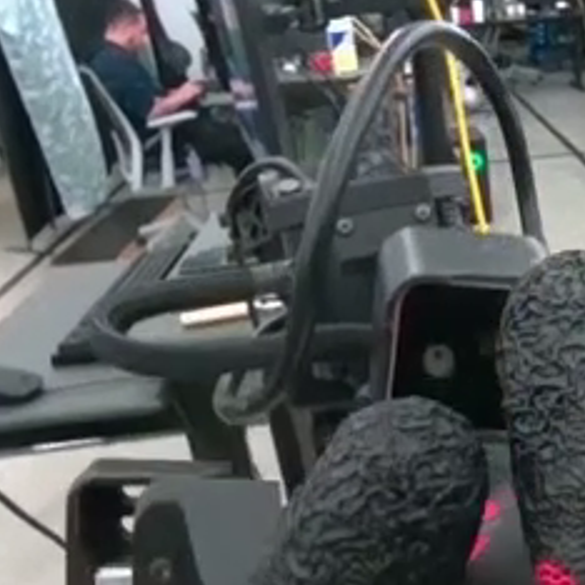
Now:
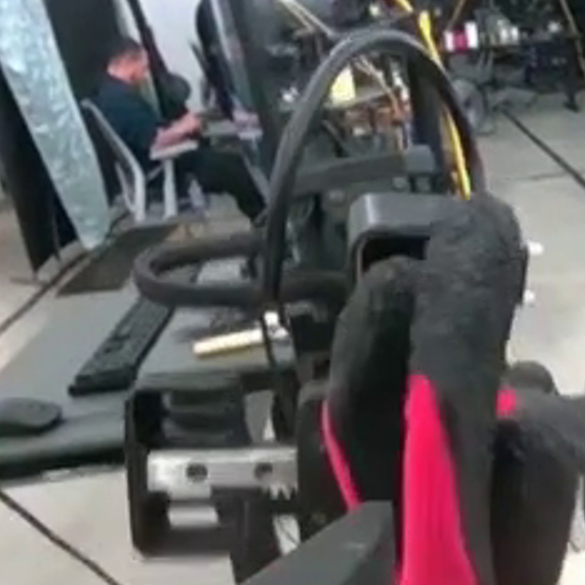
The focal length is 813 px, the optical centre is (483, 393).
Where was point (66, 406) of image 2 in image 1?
[47, 376]
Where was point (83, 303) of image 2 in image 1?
[75, 273]
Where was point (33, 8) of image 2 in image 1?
out of view
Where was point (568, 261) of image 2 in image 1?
[570, 242]
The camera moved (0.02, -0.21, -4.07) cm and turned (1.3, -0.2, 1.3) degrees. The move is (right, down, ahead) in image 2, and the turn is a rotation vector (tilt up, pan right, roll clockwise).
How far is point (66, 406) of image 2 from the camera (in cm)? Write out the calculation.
Same point in image 1: (47, 376)
Lens distortion: small
Without the rotation = (47, 376) rotated by (-1.3, 0.2, -1.3) degrees = (51, 404)
Shift in x = 51 − 66 = -15 px
Pixels from centre = 51 − 483 = -432 px
Depth = (focal length × move right − pixels from centre × move ahead) / shift = (813 × 0.02 − (-432) × (-4.07)) / (-15) = (16.26 − 1758.24) / (-15) = -1741.98 / (-15) = 116.1 cm
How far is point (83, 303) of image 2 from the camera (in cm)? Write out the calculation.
Same point in image 1: (75, 273)
Lens distortion: small
Without the rotation = (75, 273) rotated by (-1.3, 0.2, -1.3) degrees = (77, 301)
Shift in x = 77 − 83 = -6 px, too small to triangulate
Estimated depth ≈ 154.1 cm
